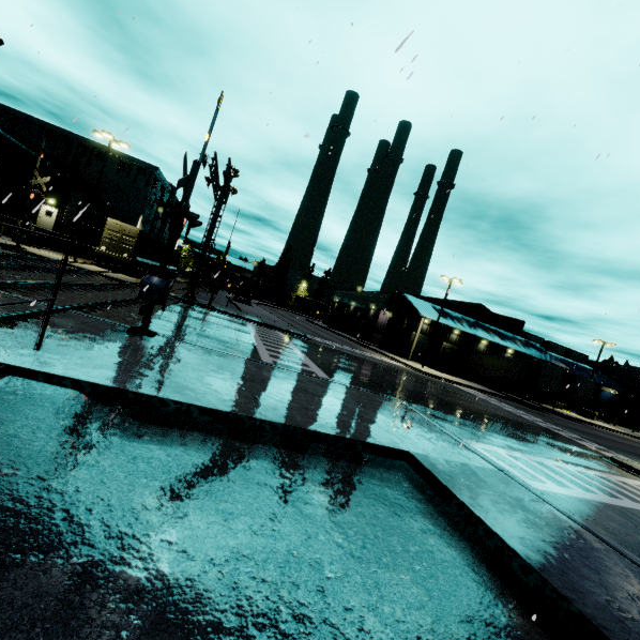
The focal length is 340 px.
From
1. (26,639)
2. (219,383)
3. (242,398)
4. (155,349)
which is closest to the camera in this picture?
(26,639)

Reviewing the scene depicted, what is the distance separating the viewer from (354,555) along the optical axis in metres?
4.05

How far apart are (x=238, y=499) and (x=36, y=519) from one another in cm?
212

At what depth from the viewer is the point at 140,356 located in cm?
762

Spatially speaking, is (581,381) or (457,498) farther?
(581,381)

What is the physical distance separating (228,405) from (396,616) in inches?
163

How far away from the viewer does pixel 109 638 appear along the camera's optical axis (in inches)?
93.1

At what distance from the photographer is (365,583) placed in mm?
3663

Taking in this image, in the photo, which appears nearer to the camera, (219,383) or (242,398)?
(242,398)

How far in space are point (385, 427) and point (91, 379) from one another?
6.17 metres

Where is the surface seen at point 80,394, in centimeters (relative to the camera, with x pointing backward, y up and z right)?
(-541, -117, -372)

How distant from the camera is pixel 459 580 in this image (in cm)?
420

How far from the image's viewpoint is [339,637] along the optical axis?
2949 millimetres

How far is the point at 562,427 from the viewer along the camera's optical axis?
80.1 ft

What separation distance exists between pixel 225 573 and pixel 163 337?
815 cm

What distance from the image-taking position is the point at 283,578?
340cm

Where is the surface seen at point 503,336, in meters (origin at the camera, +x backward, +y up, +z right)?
(-46.26, -2.37, 25.14)

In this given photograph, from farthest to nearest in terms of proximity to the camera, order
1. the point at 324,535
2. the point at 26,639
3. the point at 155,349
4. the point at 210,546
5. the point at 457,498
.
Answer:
the point at 155,349 → the point at 457,498 → the point at 324,535 → the point at 210,546 → the point at 26,639

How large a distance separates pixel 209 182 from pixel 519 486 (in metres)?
23.7

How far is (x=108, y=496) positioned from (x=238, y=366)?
6.15m

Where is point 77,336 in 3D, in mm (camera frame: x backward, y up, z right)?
(-7623, -382, -5303)

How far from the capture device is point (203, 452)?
5354 millimetres

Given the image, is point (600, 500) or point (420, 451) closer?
point (420, 451)
